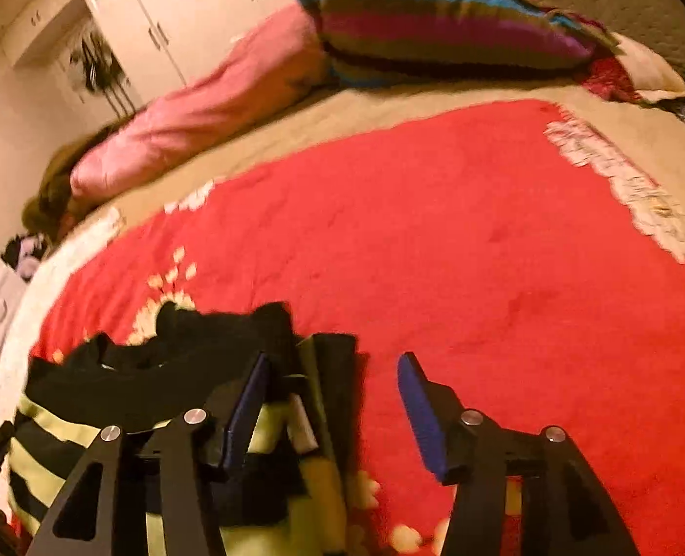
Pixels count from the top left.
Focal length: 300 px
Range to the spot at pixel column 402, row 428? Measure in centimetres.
13.7 cm.
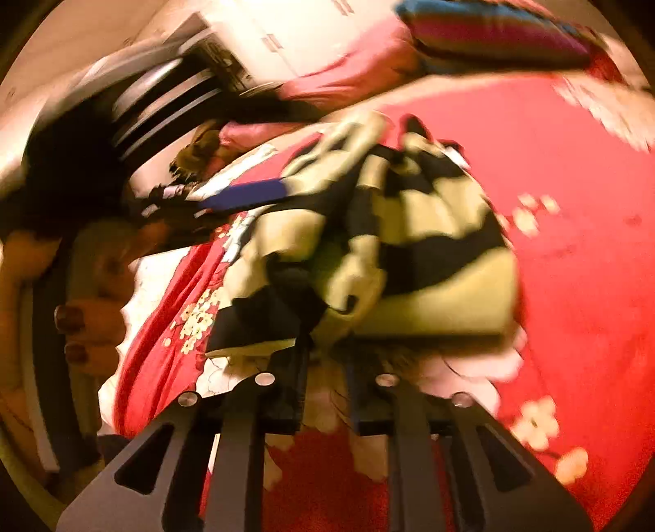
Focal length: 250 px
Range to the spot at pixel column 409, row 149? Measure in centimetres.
18.7 cm.
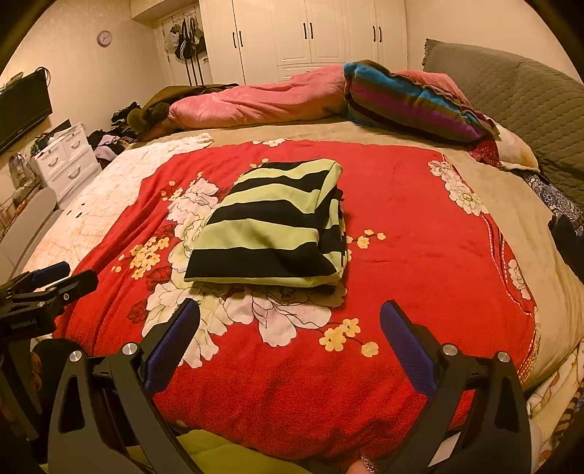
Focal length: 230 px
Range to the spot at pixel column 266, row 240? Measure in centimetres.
27.0 cm.
